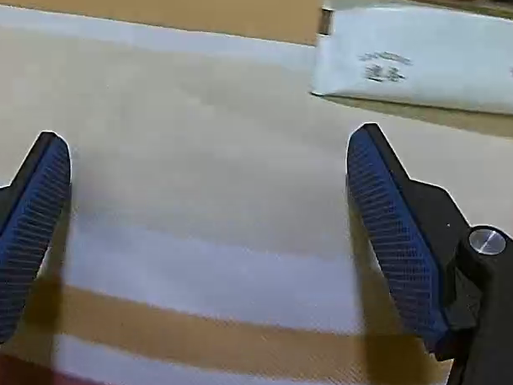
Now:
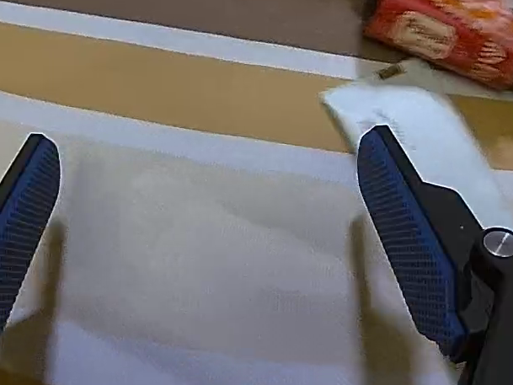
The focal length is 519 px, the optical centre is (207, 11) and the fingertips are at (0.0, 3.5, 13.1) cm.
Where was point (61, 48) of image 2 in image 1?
out of view
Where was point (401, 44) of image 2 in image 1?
out of view
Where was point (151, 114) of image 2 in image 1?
[131, 13]
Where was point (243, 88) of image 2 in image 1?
out of view
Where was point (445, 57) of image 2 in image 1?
out of view
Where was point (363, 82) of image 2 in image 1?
out of view
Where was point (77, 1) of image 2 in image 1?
out of view
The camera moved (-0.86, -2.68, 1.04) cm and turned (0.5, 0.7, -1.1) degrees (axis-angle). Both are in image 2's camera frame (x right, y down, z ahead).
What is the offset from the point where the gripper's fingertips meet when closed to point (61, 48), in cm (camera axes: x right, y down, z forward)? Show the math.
Same point in image 1: out of view, so can't triangulate
Estimated depth ≈ 15.4 cm
Right of the camera ≈ -4.5 cm
Down from the camera ≈ 1.1 cm
From the fingertips = (right, down, depth) - fingertips = (-4.5, 1.1, 15.4) - (0.0, 3.5, 13.1) = (-4.5, -2.4, 2.3) cm
Between the fingers? no
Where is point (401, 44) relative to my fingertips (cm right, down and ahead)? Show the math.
Same point in image 1: out of view, so can't triangulate
Estimated depth ≈ 14.5 cm
Right of the camera ≈ 5.7 cm
Down from the camera ≈ 1.0 cm
From the fingertips = (right, down, depth) - fingertips = (5.7, 1.0, 14.5) - (0.0, 3.5, 13.1) = (5.7, -2.5, 1.4) cm
Between the fingers? no
